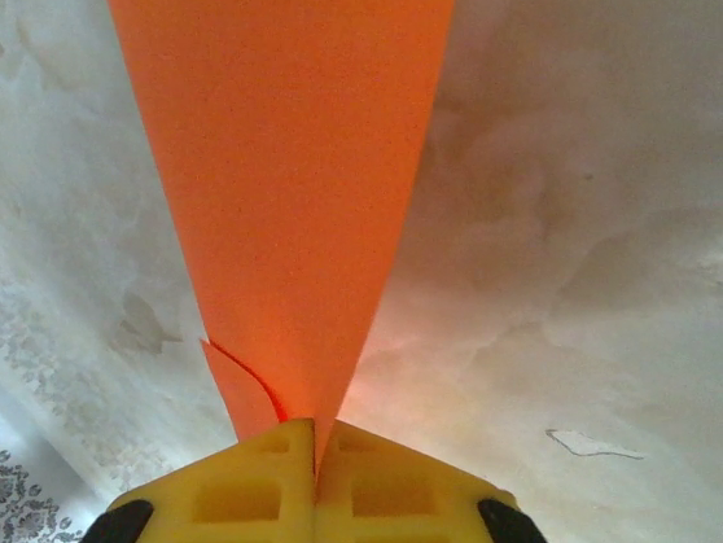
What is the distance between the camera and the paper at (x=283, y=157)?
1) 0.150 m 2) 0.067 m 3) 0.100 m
3
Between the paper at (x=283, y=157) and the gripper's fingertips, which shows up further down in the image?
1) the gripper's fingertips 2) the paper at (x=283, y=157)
1
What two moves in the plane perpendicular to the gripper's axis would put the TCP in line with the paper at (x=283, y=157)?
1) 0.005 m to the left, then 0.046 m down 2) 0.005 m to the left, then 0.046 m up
2
